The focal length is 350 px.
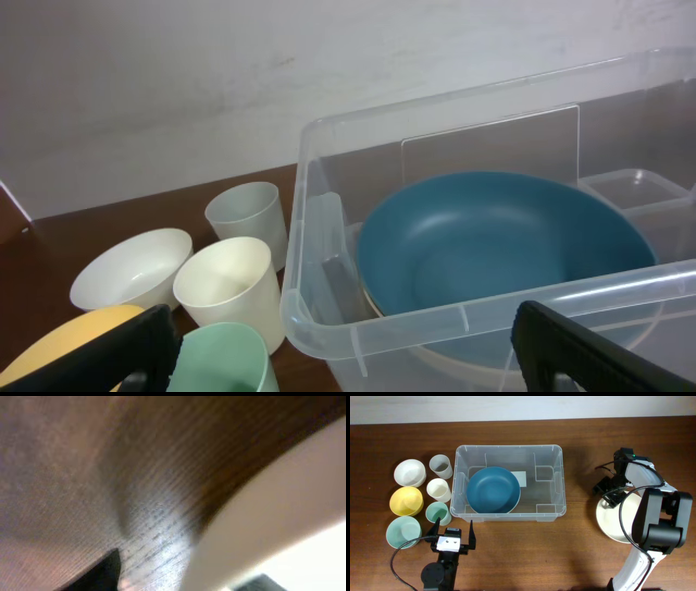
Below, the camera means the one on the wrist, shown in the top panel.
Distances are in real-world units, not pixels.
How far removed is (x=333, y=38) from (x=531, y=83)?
306 millimetres

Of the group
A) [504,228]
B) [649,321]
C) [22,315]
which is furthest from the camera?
[22,315]

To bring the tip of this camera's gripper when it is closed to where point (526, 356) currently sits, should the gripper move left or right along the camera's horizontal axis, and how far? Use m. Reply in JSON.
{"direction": "right", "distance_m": 0.046}

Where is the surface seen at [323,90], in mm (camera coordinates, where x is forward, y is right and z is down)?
(574, -42, -172)

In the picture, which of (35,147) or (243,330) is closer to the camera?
(243,330)

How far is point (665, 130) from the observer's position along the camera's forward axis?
372 millimetres

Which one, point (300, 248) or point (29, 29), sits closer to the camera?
point (300, 248)

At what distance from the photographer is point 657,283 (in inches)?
5.73

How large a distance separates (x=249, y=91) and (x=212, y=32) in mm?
98

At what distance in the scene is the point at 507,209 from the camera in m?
0.33

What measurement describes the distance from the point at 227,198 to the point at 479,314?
0.31 meters

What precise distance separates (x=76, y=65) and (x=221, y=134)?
235 mm

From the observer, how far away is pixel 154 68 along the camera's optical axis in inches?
21.44

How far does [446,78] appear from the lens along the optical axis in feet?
1.91

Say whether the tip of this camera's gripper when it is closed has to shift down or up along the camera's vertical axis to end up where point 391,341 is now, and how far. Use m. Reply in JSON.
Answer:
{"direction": "down", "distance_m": 0.029}

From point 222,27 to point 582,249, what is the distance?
531 mm

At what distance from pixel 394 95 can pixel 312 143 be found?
0.29m

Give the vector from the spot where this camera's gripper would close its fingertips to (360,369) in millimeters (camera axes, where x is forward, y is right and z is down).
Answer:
(84, 7, 54)

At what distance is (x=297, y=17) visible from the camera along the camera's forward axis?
0.52 meters

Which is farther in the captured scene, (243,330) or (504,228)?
(504,228)

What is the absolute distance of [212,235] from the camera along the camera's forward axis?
0.49 meters

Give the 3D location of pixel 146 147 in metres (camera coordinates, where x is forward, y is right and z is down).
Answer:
(0.608, -0.350, -0.086)

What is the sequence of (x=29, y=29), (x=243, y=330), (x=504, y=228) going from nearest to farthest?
(x=243, y=330), (x=504, y=228), (x=29, y=29)

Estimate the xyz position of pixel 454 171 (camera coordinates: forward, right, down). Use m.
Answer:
(0.391, 0.116, -0.028)

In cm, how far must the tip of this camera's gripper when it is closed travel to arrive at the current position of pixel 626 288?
12.8

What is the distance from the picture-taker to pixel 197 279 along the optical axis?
0.29 m

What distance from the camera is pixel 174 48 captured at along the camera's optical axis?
0.53m
